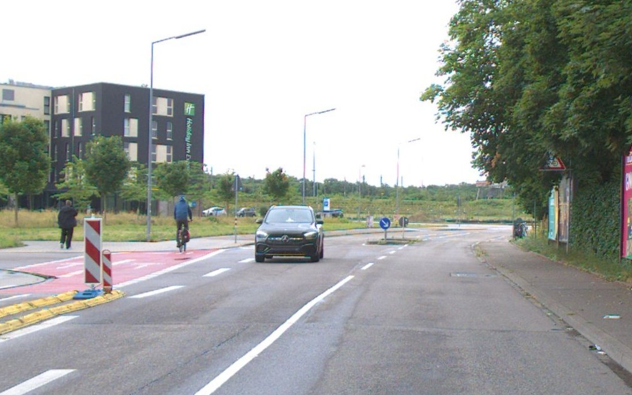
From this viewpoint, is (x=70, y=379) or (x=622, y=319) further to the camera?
(x=622, y=319)

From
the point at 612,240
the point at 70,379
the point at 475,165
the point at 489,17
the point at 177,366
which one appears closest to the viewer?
the point at 70,379

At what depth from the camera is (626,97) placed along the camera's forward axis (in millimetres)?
16812

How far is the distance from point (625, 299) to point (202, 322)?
719 centimetres

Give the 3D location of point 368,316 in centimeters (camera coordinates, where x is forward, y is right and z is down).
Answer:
(1387, 72, 156)

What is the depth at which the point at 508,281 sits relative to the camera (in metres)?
22.2

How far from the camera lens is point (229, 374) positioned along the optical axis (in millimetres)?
9268

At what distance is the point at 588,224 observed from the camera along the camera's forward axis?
28.1 meters

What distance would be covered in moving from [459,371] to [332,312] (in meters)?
5.05

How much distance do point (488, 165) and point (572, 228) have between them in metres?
3.23

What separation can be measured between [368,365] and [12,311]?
6.68 m

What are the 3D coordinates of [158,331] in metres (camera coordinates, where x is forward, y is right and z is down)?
(12.52, -1.90, 1.55)

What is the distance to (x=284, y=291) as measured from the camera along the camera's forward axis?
1801 centimetres

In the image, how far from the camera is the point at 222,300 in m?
16.4

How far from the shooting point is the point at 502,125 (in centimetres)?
3175

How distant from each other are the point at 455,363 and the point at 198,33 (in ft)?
120

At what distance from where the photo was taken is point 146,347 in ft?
35.9

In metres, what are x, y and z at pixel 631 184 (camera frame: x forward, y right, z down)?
(22.82, 7.32, -0.30)

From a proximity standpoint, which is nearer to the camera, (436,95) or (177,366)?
(177,366)

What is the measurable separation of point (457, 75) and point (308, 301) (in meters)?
13.8

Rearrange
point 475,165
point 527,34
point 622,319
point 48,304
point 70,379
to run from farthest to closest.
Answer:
point 475,165
point 527,34
point 48,304
point 622,319
point 70,379

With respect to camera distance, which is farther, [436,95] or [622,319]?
[436,95]

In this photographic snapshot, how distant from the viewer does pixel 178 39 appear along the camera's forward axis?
1775 inches
